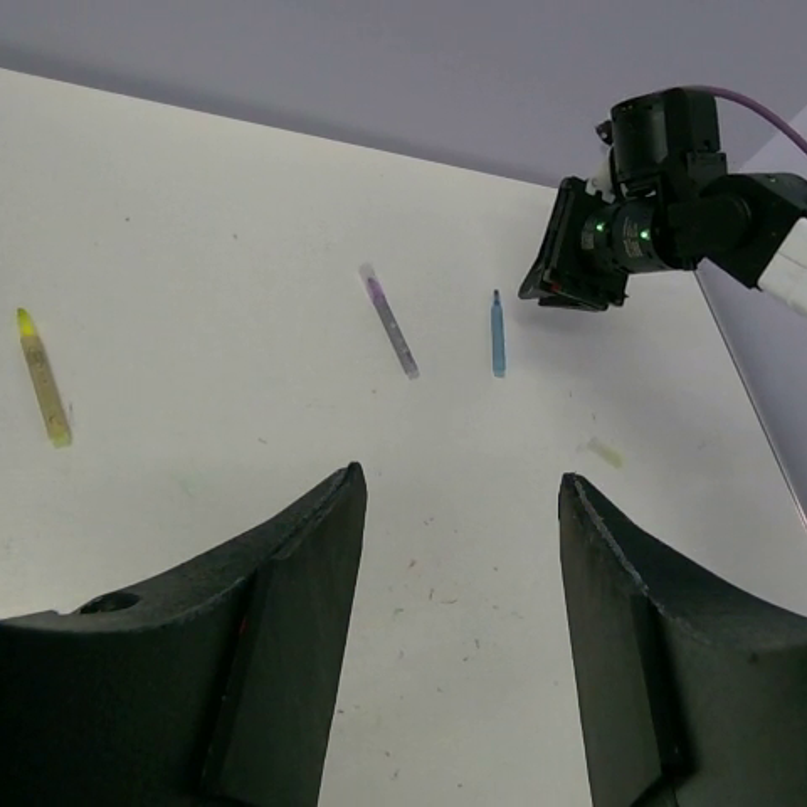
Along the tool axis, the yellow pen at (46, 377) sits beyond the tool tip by 0.212m.
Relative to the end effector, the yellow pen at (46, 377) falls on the left.
